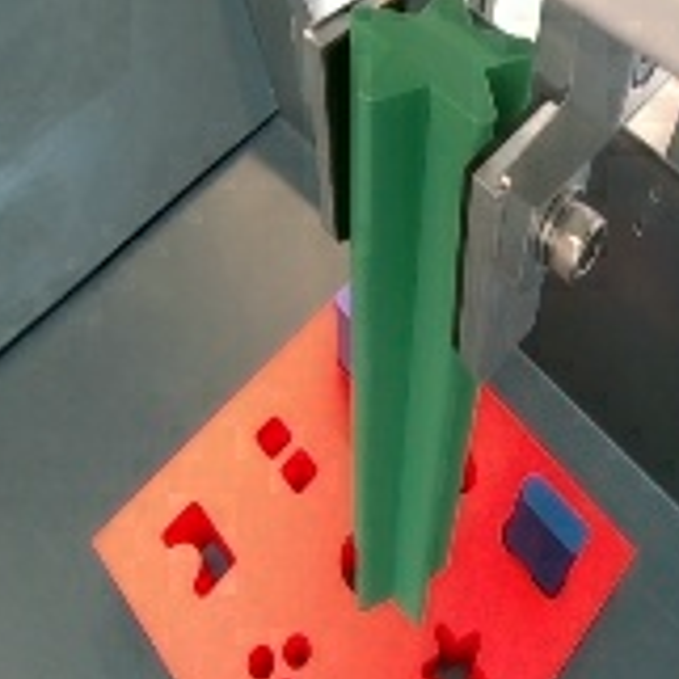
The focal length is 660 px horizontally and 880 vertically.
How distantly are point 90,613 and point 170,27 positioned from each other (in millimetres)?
352

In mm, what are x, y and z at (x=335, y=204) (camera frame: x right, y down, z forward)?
(-1, -22, 147)

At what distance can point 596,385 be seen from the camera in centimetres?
45.4

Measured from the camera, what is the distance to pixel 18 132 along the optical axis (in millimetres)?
513

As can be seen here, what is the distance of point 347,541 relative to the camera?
387mm

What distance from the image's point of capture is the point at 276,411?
42.4 cm

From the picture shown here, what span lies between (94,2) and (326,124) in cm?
47.0

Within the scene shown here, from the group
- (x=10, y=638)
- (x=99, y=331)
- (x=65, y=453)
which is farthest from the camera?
(x=99, y=331)

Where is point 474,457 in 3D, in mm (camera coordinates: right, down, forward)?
(84, 55, 404)

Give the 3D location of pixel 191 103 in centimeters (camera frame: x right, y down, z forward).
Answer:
(-12.2, -14.7, 57.1)

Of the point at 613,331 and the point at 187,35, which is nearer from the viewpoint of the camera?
the point at 613,331

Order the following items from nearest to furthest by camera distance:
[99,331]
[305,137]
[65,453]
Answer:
[65,453] < [99,331] < [305,137]

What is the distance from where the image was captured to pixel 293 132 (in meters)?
0.599

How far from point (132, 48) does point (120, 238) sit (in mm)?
114

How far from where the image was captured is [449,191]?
12.7 cm

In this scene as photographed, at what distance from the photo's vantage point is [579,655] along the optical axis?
0.396 metres

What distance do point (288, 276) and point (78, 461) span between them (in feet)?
0.608

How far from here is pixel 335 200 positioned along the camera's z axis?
14.6 centimetres

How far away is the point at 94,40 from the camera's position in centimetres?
53.7

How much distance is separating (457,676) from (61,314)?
362mm

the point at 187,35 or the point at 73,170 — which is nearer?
the point at 73,170

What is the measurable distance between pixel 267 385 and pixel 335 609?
0.394ft

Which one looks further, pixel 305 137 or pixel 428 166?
pixel 305 137
